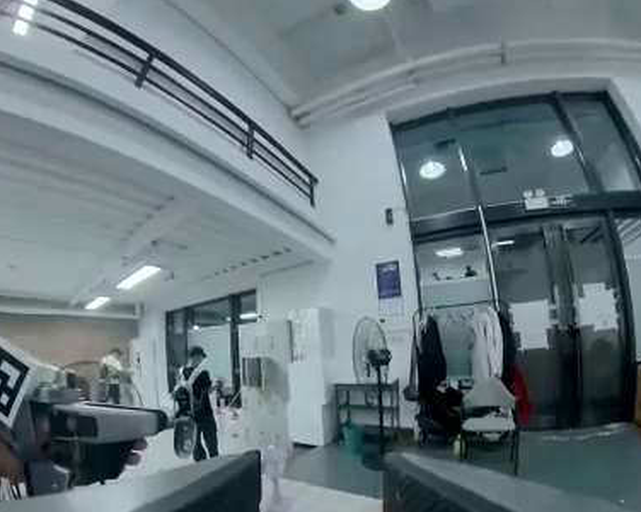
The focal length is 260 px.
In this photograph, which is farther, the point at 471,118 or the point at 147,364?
the point at 147,364

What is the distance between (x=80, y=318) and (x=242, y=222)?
200.37 inches

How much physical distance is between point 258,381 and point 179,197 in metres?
2.458

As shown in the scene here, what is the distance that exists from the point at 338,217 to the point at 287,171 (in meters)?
0.950

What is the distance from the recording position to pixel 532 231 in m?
2.789

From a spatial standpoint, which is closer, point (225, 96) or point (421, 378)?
point (421, 378)

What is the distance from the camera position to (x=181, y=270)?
4.200 meters

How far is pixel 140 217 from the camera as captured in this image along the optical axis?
100.27 inches

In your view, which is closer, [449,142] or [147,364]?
[449,142]

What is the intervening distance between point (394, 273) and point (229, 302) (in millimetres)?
3153

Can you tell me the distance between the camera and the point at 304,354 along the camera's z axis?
121.01 inches

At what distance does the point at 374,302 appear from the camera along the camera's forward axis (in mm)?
3178

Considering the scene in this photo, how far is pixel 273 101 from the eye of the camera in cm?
393.7

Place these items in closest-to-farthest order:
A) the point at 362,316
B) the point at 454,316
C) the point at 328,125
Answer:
the point at 454,316, the point at 362,316, the point at 328,125

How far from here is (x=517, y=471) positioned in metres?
1.323

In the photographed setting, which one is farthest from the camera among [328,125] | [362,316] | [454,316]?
[328,125]

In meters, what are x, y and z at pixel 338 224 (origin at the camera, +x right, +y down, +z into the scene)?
(0.255, -0.455, 3.761)

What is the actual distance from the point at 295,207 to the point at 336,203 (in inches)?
44.72

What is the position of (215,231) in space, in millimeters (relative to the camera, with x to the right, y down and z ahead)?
(-1297, -345, 3155)

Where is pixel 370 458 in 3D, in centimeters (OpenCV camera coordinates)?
(52.8, 198.8, 202.2)

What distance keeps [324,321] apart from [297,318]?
363 mm

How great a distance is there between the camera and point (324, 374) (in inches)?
112.00

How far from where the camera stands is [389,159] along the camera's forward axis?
145.76 inches
